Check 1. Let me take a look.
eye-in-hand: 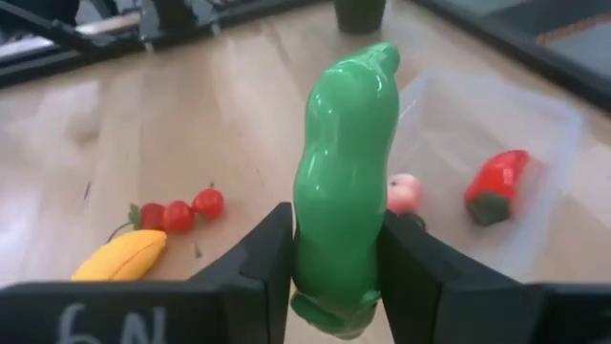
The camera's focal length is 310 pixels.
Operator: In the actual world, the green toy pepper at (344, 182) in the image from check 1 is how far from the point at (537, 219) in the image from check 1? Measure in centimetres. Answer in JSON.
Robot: {"value_cm": 22.0}
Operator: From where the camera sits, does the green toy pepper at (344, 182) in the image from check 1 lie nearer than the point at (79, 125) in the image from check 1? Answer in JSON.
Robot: {"value": true}
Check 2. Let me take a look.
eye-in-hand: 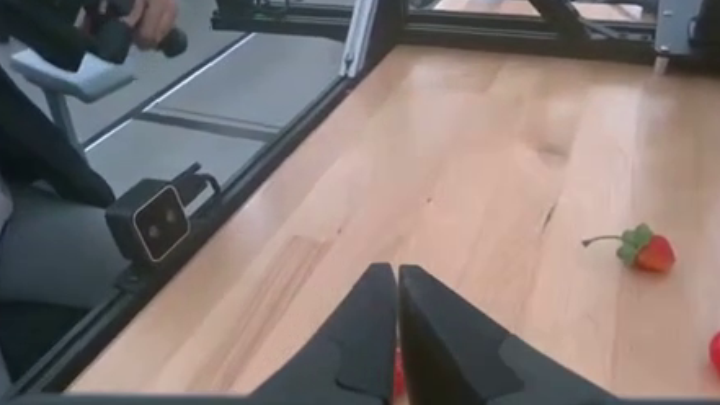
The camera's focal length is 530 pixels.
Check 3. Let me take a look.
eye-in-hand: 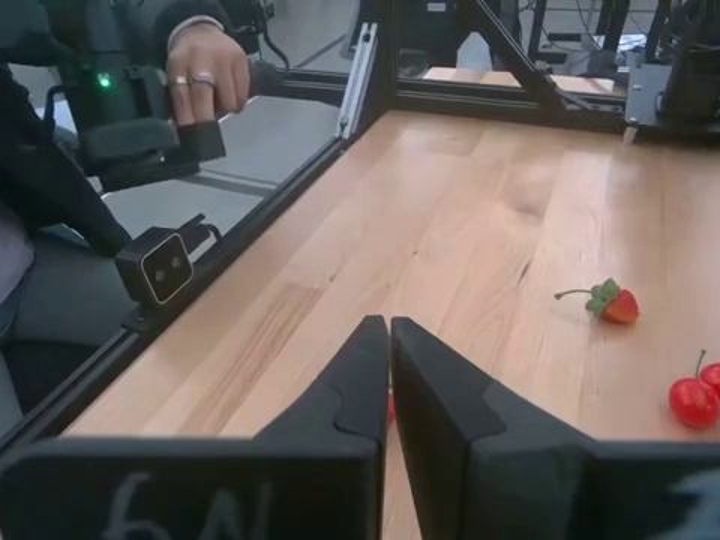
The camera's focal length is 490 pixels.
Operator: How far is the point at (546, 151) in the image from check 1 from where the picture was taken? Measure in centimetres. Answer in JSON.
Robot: {"value_cm": 26.9}
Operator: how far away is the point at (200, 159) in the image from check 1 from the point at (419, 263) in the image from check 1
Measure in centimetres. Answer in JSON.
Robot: {"value_cm": 28.4}
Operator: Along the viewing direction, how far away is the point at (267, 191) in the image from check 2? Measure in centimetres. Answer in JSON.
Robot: {"value_cm": 45.7}
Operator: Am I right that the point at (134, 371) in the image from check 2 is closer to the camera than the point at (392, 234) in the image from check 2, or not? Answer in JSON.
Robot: {"value": true}
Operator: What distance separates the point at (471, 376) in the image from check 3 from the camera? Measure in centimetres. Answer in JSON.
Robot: {"value_cm": 7.7}
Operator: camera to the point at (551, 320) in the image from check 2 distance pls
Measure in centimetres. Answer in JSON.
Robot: {"value_cm": 32.3}
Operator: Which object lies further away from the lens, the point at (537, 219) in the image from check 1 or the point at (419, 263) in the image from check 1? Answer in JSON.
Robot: {"value": "point at (537, 219) in the image from check 1"}
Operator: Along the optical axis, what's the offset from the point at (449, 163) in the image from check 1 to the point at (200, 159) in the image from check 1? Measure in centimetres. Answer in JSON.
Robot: {"value_cm": 4.5}
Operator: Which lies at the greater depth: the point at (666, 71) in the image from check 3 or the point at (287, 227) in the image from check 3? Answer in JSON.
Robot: {"value": "point at (666, 71) in the image from check 3"}
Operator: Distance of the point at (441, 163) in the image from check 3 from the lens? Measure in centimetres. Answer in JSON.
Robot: {"value_cm": 55.9}
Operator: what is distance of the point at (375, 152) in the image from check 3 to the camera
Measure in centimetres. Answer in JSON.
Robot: {"value_cm": 59.0}
